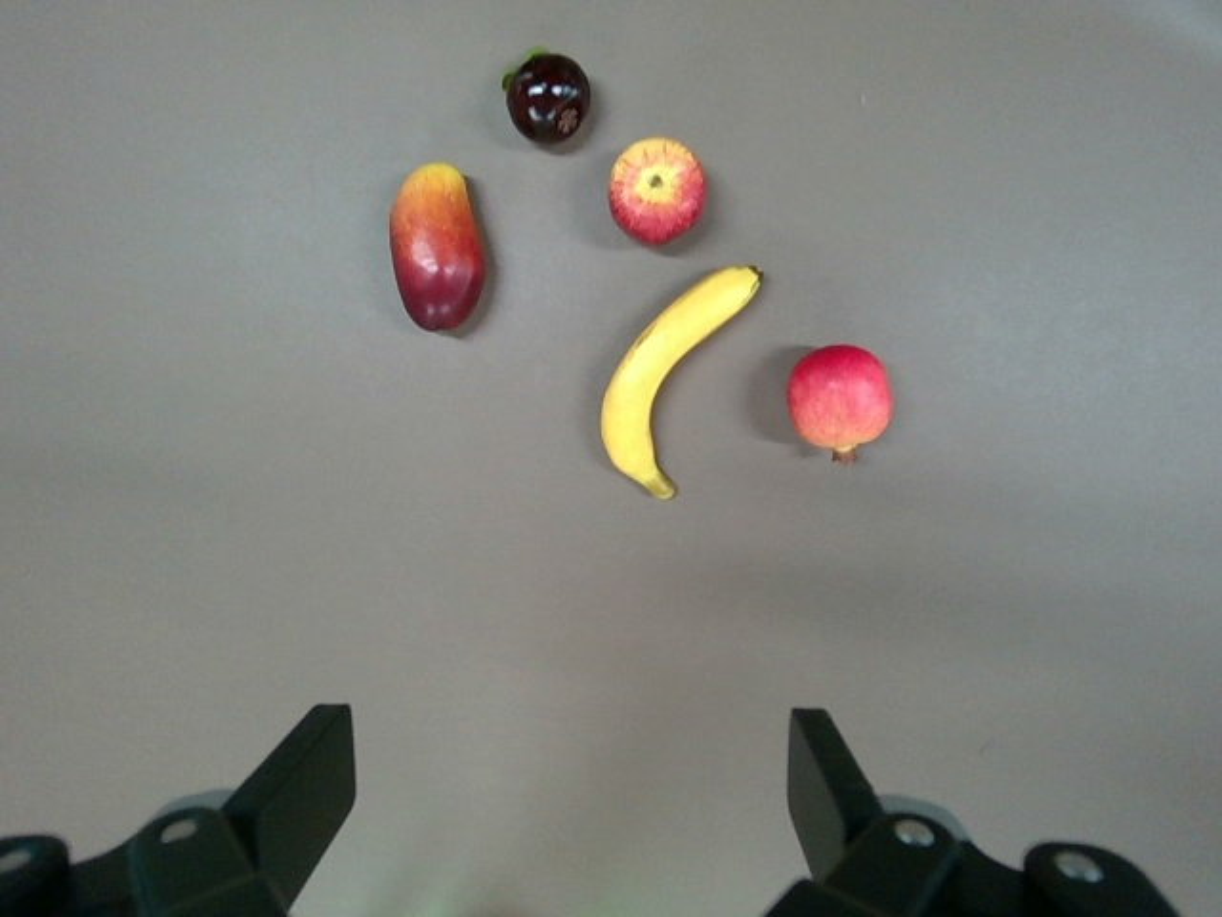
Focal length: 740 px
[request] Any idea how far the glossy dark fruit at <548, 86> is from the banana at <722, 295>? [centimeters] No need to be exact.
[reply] roughly 19 centimeters
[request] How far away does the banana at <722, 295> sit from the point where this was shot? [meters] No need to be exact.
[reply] Roughly 0.55 meters.
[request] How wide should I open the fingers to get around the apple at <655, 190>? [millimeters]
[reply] That'd be about 67 millimeters.
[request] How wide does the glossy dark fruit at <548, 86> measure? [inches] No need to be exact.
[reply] Around 2 inches, I'd say.
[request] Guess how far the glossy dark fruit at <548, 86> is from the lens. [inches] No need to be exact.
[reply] The camera is 20 inches from the glossy dark fruit at <548, 86>.
